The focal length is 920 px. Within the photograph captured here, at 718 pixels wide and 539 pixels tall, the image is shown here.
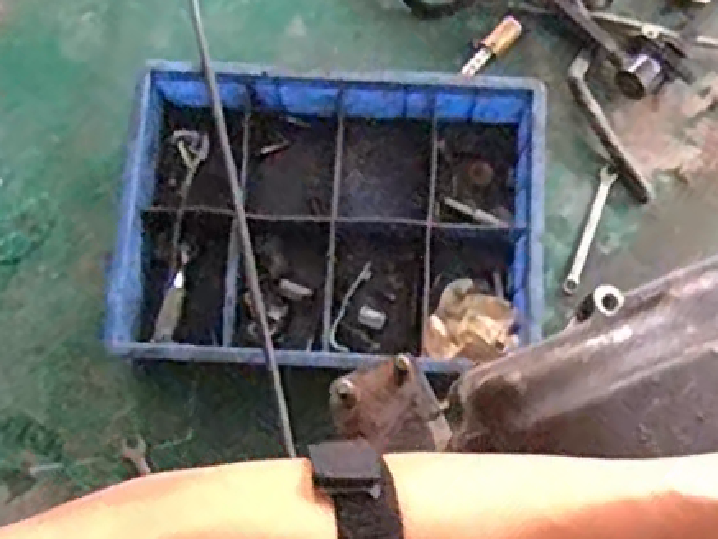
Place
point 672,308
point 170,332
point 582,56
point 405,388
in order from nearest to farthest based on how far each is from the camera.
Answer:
point 672,308
point 405,388
point 170,332
point 582,56

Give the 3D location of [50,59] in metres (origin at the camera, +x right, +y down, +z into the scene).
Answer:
(-0.389, -0.264, 1.173)

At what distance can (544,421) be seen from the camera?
1.361 ft

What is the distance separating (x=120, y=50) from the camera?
119.7 centimetres

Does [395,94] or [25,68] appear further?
[25,68]

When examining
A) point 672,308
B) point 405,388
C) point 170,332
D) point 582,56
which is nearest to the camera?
point 672,308

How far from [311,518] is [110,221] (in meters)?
0.847

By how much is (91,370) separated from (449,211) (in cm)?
43.6

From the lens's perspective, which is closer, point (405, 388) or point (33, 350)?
point (405, 388)

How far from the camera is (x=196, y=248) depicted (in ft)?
3.388

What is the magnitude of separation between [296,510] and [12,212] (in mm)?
916

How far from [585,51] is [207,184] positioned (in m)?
0.486

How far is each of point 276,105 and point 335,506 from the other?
83.2cm

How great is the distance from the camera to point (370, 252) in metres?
1.042

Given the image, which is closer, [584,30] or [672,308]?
[672,308]

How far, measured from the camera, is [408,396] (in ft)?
1.812

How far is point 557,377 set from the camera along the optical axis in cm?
42.3

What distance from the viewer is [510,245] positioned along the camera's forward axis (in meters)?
1.055

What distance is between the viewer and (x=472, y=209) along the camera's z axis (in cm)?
107.0

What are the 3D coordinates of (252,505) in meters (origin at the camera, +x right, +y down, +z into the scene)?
(-0.034, 0.074, 0.291)

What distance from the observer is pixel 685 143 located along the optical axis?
1100 mm

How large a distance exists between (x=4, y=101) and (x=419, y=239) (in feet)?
1.802

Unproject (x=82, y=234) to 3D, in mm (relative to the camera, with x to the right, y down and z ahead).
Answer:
(-326, -42, 1097)
